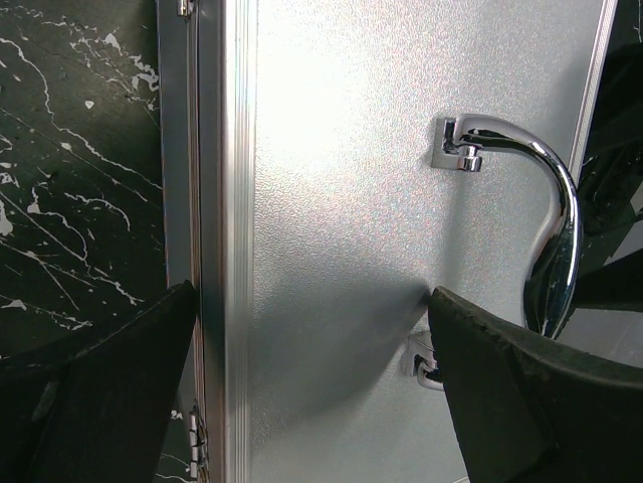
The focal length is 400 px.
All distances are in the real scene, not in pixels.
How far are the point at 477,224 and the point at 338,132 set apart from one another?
70 millimetres

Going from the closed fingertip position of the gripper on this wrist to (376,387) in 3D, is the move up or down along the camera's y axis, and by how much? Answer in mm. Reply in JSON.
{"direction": "down", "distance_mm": 35}

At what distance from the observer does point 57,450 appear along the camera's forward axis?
2.81 inches

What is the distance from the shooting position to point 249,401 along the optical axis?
0.126 m

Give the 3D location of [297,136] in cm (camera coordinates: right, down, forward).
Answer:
(-0.5, -3.1, 11.2)

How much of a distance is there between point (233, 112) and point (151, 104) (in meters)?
0.158

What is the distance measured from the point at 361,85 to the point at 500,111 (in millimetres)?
62

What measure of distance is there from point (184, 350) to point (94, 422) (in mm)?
55

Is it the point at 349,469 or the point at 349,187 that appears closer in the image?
the point at 349,187

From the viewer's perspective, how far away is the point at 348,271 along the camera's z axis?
0.130 metres

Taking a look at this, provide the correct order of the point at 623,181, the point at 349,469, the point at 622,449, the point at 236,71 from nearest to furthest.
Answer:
the point at 622,449
the point at 236,71
the point at 349,469
the point at 623,181

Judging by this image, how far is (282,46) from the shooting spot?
10.3 cm

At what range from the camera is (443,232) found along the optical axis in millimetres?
145

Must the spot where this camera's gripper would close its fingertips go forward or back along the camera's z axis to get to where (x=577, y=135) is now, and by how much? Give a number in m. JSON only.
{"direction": "forward", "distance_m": 0.021}

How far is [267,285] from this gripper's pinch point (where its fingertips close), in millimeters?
33

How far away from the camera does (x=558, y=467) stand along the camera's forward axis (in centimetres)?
7.1

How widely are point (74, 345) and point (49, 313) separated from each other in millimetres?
184

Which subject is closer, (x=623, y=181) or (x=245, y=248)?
(x=245, y=248)

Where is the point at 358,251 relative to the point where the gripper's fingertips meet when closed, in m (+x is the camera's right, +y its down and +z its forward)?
(0.016, -0.017, -0.019)

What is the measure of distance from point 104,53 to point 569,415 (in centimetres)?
25.7

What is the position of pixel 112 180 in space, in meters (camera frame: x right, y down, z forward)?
(-0.121, -0.038, 0.233)

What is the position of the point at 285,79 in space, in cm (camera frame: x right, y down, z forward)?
(-0.8, -4.4, 10.6)

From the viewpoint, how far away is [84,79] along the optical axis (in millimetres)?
215

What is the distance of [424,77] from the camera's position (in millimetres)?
126

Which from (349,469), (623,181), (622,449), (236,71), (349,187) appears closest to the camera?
(622,449)

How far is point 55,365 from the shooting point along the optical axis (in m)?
0.074
